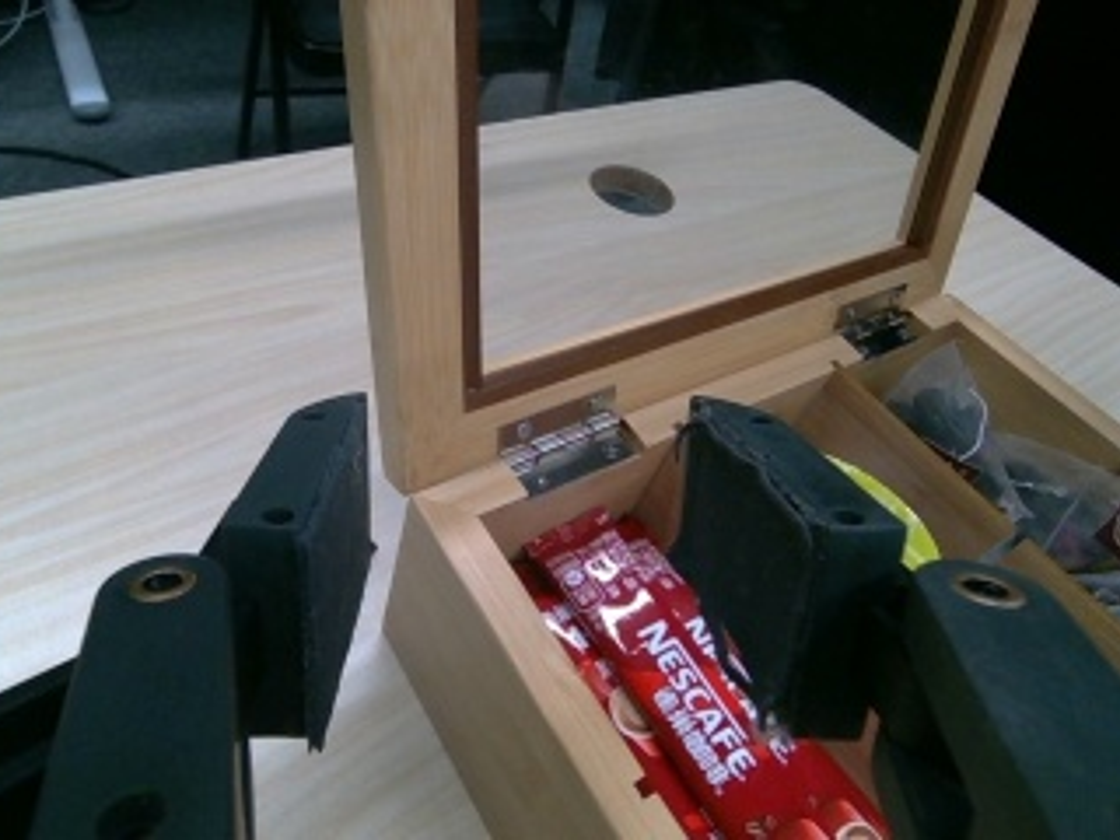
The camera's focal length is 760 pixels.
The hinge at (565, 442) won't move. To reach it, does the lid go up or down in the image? down
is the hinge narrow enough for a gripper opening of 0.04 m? Yes.
